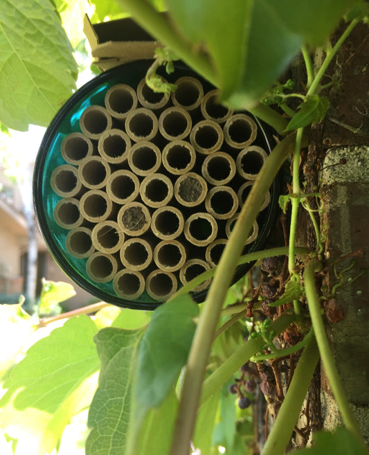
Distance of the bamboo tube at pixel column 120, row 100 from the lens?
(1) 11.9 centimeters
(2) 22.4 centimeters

2

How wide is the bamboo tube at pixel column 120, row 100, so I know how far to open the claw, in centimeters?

1.1 centimeters

